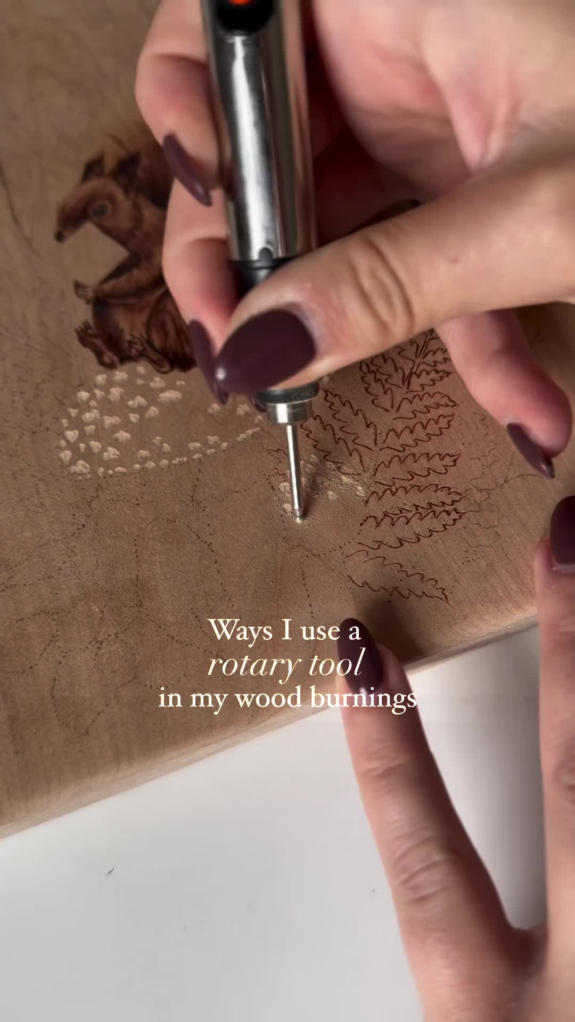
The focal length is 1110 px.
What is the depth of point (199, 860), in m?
0.222
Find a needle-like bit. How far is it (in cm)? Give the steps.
Position in the image: (295, 471)
Endpoints: (290, 423), (299, 520)
Apparent size = √((299 - 290)² + (520 - 423)²) = 97 px
Actual size ≈ 1.9 cm
Depth = focal length × actual size / apparent size = 1110 × 1.9 / 97 = 21.7 cm
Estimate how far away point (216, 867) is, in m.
0.222
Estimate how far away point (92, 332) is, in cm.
24.0
